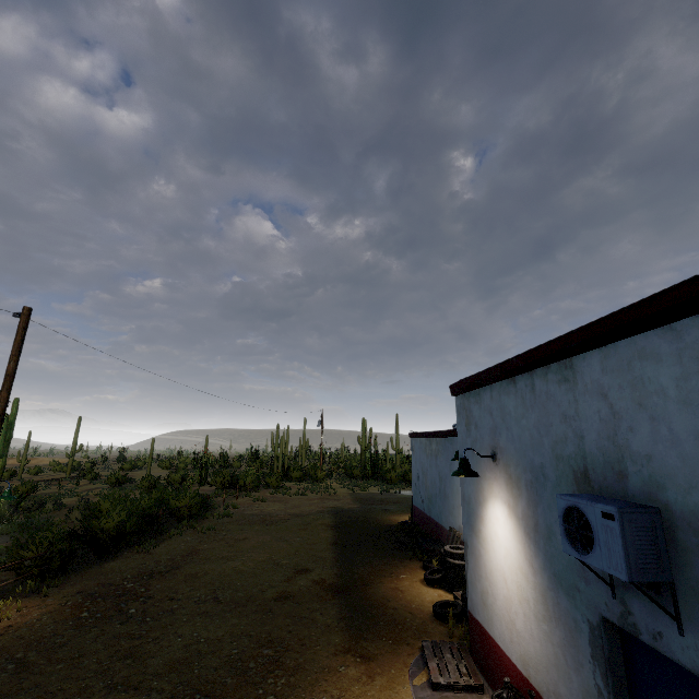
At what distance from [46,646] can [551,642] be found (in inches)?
352

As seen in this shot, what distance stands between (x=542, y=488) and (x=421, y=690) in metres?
4.02

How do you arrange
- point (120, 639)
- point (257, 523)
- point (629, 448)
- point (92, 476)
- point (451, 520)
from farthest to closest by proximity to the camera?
point (92, 476)
point (257, 523)
point (451, 520)
point (120, 639)
point (629, 448)

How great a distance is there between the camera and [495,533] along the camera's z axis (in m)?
5.67

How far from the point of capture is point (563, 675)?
3.99 m

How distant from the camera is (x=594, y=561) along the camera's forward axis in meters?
3.04

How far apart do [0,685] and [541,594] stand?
8.49m

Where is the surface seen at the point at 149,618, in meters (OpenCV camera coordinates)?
(-4.45, 5.97, 7.75)

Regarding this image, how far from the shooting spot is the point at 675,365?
2814 millimetres

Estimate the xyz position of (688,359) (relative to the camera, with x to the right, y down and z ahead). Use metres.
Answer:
(2.63, 0.08, 2.71)

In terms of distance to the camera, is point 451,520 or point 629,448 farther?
point 451,520

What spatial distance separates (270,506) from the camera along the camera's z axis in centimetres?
2297

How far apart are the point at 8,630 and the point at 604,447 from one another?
38.5ft

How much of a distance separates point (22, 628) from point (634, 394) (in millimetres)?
11868

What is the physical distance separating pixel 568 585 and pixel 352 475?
41.1 meters

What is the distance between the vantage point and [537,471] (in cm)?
459

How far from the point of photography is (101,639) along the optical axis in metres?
6.93

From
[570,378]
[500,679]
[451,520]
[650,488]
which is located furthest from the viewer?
[451,520]

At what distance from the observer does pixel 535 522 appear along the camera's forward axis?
460 cm

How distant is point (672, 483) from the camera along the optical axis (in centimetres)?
281

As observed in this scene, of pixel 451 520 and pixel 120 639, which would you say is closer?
pixel 120 639

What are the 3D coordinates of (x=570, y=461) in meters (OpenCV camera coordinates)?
(2.52, 1.28, 3.98)

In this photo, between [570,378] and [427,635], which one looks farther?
[427,635]
